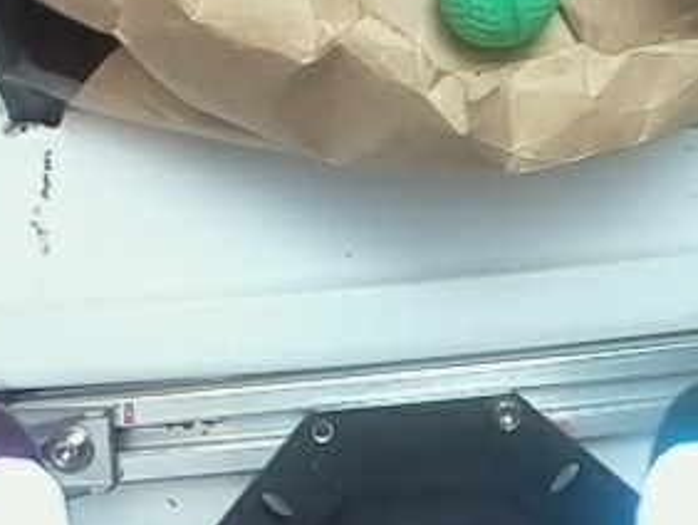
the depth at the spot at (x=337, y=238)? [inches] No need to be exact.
12 in
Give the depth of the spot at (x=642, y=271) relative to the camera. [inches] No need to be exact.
12 in
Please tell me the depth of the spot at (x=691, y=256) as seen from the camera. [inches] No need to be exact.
12 in
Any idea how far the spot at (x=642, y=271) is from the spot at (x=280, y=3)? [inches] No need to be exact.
7 in
